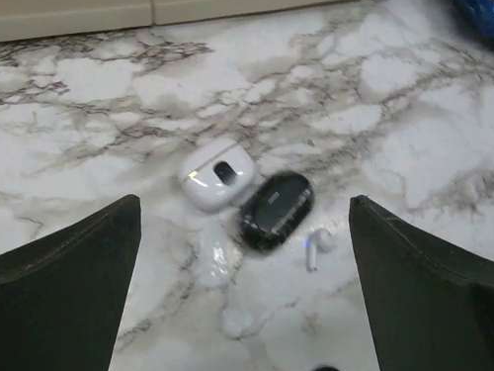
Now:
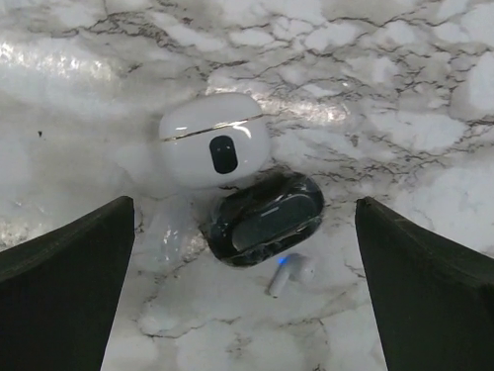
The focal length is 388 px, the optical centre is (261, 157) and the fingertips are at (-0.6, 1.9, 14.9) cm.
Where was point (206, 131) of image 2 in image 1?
[207, 162]
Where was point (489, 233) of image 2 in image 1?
[448, 166]
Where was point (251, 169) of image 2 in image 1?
[248, 179]
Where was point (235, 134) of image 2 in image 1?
[226, 157]
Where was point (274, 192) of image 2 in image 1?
[271, 185]
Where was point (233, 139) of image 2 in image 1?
[227, 161]
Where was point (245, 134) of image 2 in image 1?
[233, 155]
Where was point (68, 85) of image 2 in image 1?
[111, 180]
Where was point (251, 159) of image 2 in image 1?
[244, 171]
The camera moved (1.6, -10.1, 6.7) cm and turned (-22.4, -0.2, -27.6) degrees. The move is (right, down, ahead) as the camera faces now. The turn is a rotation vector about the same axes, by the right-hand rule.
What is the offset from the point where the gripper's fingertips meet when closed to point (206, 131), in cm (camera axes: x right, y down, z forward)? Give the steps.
In image 1: (207, 162)
Lens distortion: small
Without the rotation = (207, 162) rotated by (22.4, 0.2, 27.6) degrees = (246, -20)
Shift in y = -20 − 131 = -151 px
Pixels from centre = -20 − 157 = -177 px
Depth = (focal length × move down − pixels from centre × move ahead) ÷ shift = (388 × (-10.1) − (-177) × 6.7) ÷ (-151) = (-3918.8 − (-1185.9)) ÷ (-151) = -2732.9 ÷ (-151) = 18.1 cm
Right of the camera = (x − centre x) × depth ÷ focal length = (206 − 261) × 18.1 ÷ 388 = -2.6 cm
Down from the camera = (y − centre y) × depth ÷ focal length = (131 − 157) × 18.1 ÷ 388 = -1.2 cm
Offset = (right, down, depth) − fingertips = (-2.6, -1.2, 18.1) − (-0.6, 1.9, 14.9) = (-2.0, -3.1, 3.2) cm
Between the fingers? no
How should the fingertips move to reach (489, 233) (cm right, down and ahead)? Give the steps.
In image 1: (448, 166)
Lens distortion: small
Without the rotation = (448, 166) rotated by (22.4, 0.2, 27.6) degrees = (464, 106)
Shift in y = 106 − 233 = -127 px
Pixels from centre = 106 − 157 = -51 px
Depth = (focal length × move down − pixels from centre × move ahead) ÷ shift = (388 × (-10.1) − (-51) × 6.7) ÷ (-127) = (-3918.8 − (-341.7)) ÷ (-127) = -3577.1 ÷ (-127) = 28.2 cm
Right of the camera ≈ 16.8 cm
Down from the camera ≈ 5.6 cm
Offset = (right, down, depth) − fingertips = (16.8, 5.6, 28.2) − (-0.6, 1.9, 14.9) = (17.4, 3.7, 13.3) cm
Between the fingers? no
